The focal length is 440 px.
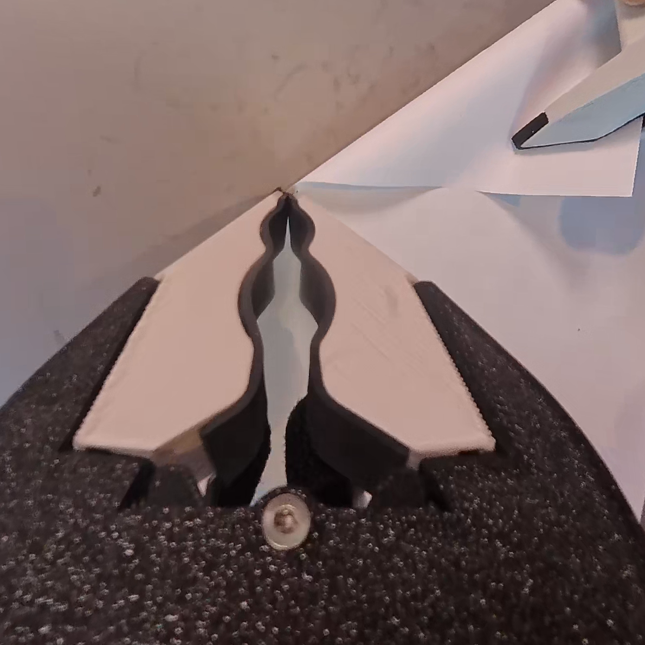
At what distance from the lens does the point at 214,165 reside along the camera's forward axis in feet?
0.450

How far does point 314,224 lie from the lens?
11.4 centimetres

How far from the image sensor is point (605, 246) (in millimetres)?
203

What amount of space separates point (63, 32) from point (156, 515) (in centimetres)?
13.3

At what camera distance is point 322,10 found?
131 millimetres

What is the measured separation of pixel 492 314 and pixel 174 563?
170 millimetres

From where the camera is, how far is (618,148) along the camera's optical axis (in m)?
0.151

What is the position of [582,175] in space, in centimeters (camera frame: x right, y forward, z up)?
(9.6, 16.0, 5.5)

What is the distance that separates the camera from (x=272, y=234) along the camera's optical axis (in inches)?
4.63

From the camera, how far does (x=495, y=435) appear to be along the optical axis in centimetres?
7.2

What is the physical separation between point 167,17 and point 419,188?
0.344 ft

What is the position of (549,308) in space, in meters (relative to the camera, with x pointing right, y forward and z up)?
(0.100, 0.203, 0.009)

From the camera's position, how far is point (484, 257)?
0.602 ft

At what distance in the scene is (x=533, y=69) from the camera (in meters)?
0.161

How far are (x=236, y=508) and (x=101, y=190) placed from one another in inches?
4.41

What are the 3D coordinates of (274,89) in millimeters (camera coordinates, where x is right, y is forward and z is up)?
(-16, 135, 79)
